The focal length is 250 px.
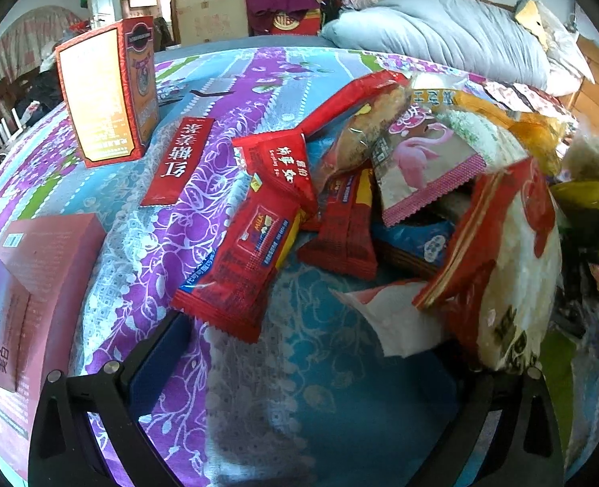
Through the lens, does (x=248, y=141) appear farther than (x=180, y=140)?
No

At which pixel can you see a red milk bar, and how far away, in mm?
(243, 258), 98 mm

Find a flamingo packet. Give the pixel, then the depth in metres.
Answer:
[424,165], 0.098 metres

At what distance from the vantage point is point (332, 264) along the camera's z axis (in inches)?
4.38

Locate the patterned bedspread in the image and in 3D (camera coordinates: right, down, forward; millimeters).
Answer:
(328,410), at (11, 64, 79)

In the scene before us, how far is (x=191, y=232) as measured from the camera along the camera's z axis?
124 millimetres

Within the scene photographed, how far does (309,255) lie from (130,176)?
6.29 inches

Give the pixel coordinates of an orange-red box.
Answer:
[103,93]

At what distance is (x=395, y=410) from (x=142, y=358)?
98 mm

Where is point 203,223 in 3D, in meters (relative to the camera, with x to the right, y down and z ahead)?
(-0.053, -0.011, 0.129)

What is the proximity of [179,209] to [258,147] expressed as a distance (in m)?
0.062

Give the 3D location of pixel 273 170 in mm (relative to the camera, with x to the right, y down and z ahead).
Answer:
(-15, -40, 132)

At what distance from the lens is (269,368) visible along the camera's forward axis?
88 millimetres

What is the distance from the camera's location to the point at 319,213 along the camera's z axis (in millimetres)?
125

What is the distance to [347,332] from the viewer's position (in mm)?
100

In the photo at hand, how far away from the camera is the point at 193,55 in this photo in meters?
0.511

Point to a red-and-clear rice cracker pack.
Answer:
(512, 266)

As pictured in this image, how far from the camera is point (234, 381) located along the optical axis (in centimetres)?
8.1

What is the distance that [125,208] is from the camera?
5.41 inches

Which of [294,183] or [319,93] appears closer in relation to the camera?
[294,183]

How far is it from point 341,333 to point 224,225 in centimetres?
7.9

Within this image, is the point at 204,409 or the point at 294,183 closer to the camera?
the point at 204,409

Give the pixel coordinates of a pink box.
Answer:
(35, 266)
